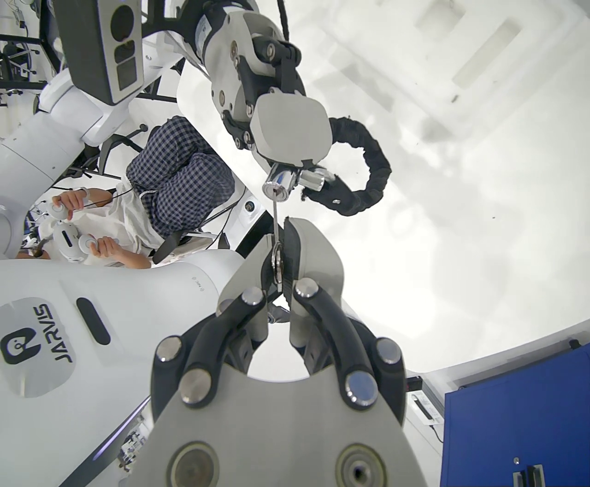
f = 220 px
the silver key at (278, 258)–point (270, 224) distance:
34.5 inches
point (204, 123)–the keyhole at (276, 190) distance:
23.5 inches
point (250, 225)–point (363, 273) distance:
23.2 inches
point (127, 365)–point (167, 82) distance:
74.1 inches
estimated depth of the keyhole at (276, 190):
5.5 inches
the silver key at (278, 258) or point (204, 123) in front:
the silver key at (278, 258)
